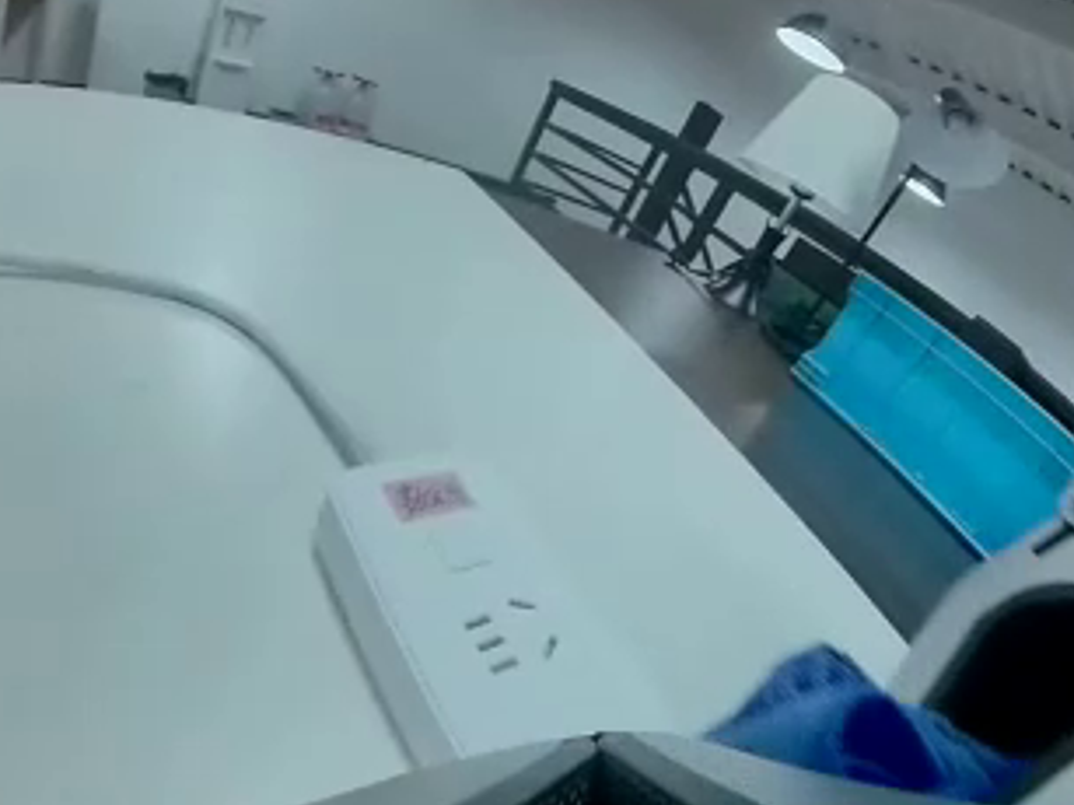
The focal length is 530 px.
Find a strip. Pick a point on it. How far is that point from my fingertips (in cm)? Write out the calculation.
Where the fingertips would meet: pixel (607, 697), depth ≈ 11.0 cm
Strip: pixel (460, 607), depth ≈ 12.8 cm
Ahead = object depth - fingertip depth = 12.8 - 11.0 = 1.8 cm
Right of the fingertips ≈ -3.6 cm
Down from the fingertips ≈ -1.5 cm
Distance = √(ahead² + right² + down²) = √(1.8² + (-3.6)² + (-1.5)²) = 4.3 cm
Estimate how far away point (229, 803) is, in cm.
9.1
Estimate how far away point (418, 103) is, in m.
3.032
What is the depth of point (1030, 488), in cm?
42.2
